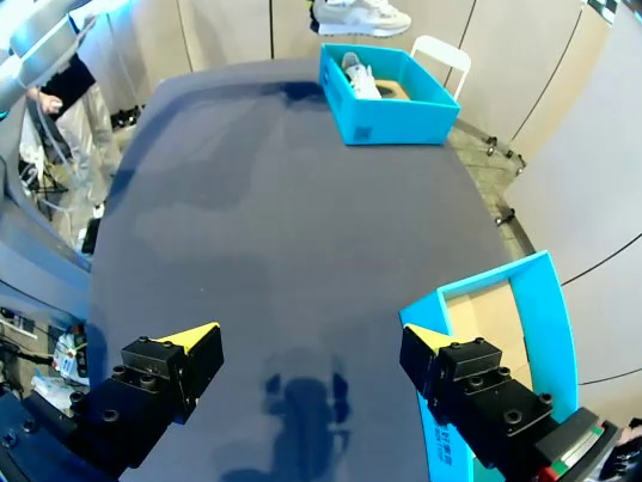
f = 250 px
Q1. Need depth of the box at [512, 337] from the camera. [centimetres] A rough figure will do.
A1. 40 centimeters

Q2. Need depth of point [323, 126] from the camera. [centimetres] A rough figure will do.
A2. 62 centimeters

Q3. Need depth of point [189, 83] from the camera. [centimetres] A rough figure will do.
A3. 72 centimeters

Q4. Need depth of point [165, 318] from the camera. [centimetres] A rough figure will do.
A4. 38 centimeters

